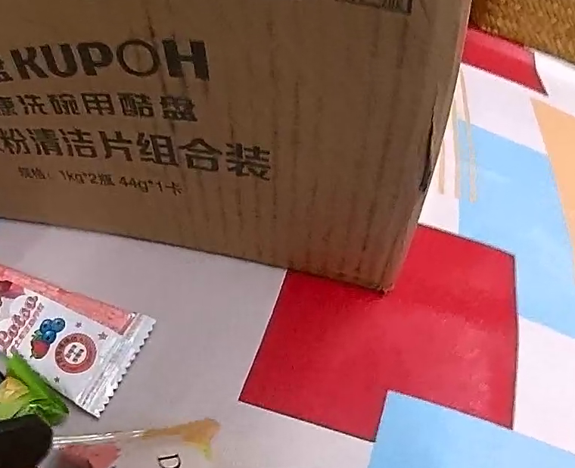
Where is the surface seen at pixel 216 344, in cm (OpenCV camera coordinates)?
(-2.5, 3.8, 15.8)

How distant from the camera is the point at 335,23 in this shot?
4.05 inches

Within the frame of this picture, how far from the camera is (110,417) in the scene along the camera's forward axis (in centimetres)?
13.6

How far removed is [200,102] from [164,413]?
0.320ft

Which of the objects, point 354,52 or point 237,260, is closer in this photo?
point 354,52

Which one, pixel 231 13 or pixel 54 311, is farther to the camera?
pixel 54 311

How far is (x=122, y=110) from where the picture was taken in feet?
0.446

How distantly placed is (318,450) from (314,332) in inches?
1.71

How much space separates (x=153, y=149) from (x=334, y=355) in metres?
0.091

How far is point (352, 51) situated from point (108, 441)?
125mm

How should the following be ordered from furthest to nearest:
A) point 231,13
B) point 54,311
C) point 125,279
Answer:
1. point 125,279
2. point 54,311
3. point 231,13

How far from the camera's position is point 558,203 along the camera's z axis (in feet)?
0.759

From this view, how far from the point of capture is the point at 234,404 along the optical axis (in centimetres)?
14.3

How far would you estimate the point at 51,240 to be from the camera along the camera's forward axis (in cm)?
19.0

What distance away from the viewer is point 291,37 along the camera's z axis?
108 mm

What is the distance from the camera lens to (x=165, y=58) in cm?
11.9

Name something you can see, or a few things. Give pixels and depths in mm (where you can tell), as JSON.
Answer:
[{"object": "wicker basket", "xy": [570, 21]}, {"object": "patchwork cloth", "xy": [547, 369], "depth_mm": 160}]

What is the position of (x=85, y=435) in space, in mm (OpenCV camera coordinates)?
(-63, 63, 128)
